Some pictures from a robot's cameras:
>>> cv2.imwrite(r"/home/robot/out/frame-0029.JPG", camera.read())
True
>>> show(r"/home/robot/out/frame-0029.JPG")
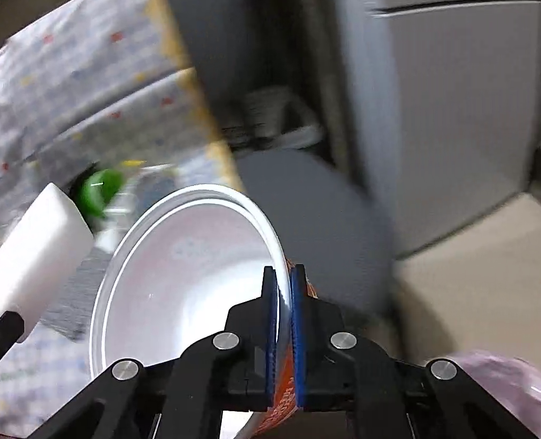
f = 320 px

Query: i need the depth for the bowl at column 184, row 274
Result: Around 19.2 centimetres.
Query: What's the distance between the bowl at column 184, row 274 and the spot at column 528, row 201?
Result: Around 103.9 centimetres.
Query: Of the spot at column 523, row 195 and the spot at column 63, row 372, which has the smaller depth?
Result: The spot at column 63, row 372.
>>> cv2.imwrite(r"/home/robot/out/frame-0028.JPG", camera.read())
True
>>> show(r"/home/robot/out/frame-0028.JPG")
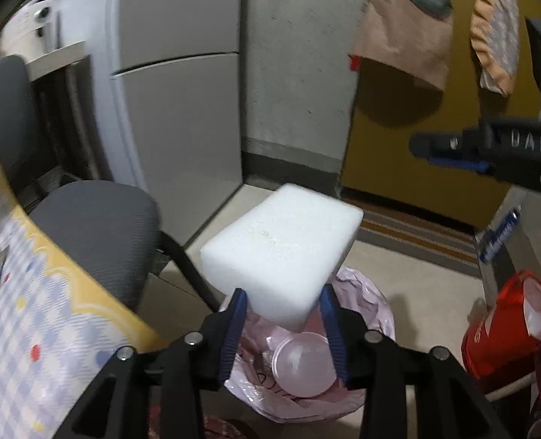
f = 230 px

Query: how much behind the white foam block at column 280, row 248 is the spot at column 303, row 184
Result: Around 93.5 centimetres.
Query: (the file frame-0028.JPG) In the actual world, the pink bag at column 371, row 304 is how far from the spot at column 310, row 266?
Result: Around 29.5 centimetres.
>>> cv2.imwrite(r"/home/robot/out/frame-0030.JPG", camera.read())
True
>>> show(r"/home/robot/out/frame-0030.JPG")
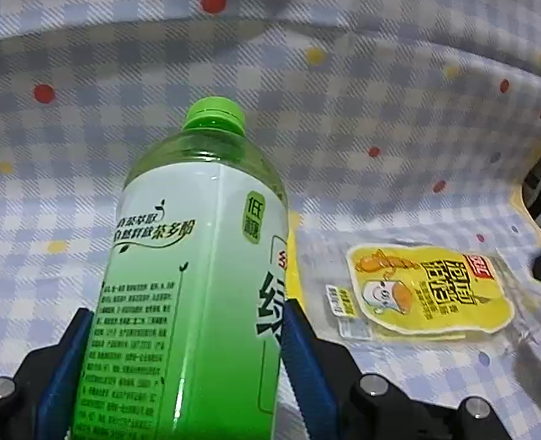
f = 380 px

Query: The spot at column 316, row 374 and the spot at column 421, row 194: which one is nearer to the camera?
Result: The spot at column 316, row 374.
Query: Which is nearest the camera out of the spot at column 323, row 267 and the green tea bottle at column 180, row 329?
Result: The green tea bottle at column 180, row 329.
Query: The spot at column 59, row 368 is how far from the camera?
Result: Around 7.2 centimetres.
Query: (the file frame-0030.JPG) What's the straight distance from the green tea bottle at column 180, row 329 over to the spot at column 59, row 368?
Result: Around 3.0 centimetres.
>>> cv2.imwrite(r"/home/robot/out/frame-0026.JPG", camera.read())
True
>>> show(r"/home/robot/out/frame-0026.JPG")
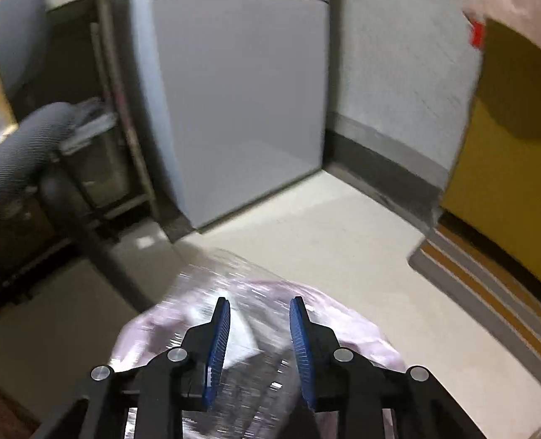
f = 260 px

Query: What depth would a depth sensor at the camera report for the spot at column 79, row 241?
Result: Around 15.2 centimetres.
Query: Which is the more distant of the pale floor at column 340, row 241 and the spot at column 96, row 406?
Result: The pale floor at column 340, row 241.
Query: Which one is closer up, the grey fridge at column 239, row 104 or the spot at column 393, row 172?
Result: The grey fridge at column 239, row 104.
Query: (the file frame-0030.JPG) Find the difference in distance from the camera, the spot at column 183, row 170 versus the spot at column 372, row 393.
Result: Around 3.5 centimetres.
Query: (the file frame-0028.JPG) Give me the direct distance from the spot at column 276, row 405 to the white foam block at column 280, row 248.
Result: Around 24.2 centimetres.
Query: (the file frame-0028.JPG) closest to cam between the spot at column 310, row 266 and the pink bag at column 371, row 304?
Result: The spot at column 310, row 266.
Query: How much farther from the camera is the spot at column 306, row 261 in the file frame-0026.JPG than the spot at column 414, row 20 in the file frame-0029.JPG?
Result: 22.3 centimetres.
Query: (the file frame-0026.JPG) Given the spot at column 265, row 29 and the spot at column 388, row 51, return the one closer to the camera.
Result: The spot at column 265, row 29.
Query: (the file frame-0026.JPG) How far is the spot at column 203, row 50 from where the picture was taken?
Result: Around 42.7 centimetres.
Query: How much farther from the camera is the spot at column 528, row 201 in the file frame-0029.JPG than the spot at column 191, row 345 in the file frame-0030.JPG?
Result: 69.7 centimetres.
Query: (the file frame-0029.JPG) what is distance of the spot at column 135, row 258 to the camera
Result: Around 19.1 centimetres.
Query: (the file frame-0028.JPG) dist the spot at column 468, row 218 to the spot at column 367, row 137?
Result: Around 60.3 centimetres.
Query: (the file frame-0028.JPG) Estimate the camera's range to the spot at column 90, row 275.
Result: Around 14.7 centimetres.
